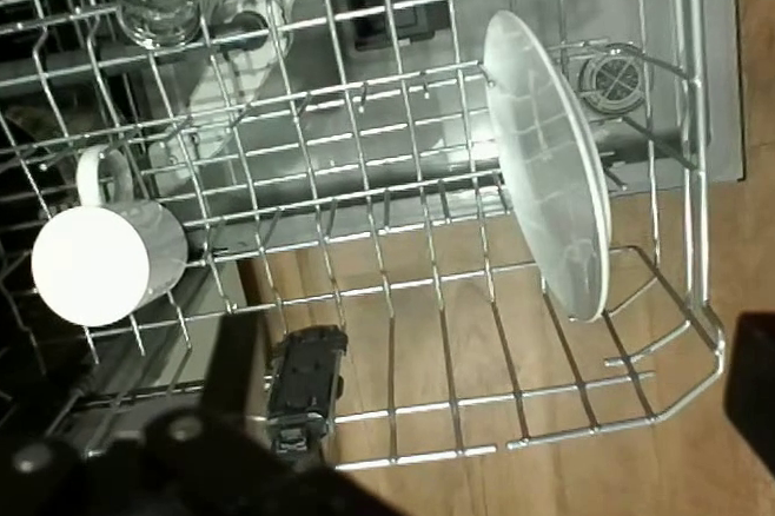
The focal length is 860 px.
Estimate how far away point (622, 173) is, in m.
1.020
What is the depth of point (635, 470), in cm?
140.8
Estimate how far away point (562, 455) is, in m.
1.412
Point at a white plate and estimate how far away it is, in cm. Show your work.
Pixel: (548, 166)
Opposite edges: (510, 11), (592, 321)
Apparent span = √((592 − 510)² + (321 − 11)²) = 321 px
Actual span ≈ 19.3 cm
Distance = focal length × actual span ÷ apparent span = 860 × 19.3 ÷ 321 = 51.7 cm
